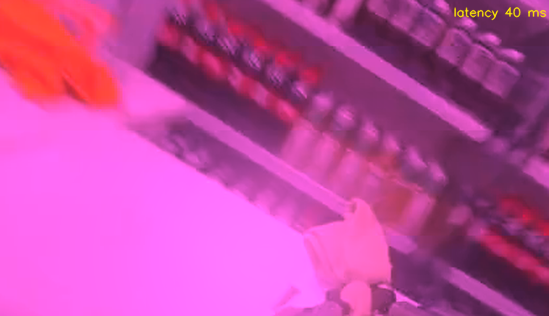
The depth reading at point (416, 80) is 109.6 centimeters.
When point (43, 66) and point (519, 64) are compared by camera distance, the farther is point (519, 64).
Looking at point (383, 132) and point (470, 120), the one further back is point (383, 132).
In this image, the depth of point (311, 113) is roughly 113.5 centimeters.
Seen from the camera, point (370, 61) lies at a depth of 107.4 centimeters.
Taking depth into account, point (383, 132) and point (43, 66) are 84.8 centimeters apart.
